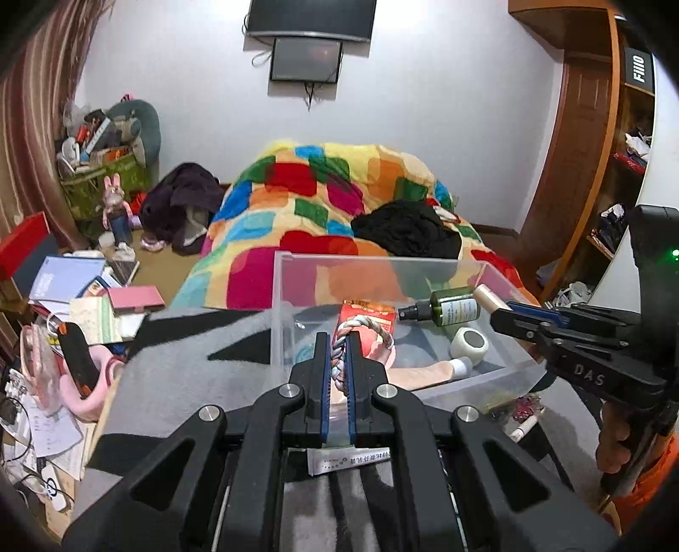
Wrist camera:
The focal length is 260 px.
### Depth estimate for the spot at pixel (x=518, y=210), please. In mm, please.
2044

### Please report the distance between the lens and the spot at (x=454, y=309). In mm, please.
264

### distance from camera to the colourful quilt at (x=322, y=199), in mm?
746

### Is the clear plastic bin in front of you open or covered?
Open, with no lid on

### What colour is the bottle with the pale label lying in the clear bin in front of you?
The bottle is dark green.

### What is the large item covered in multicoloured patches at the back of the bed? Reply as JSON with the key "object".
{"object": "quilt"}

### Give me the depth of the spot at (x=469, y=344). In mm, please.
240

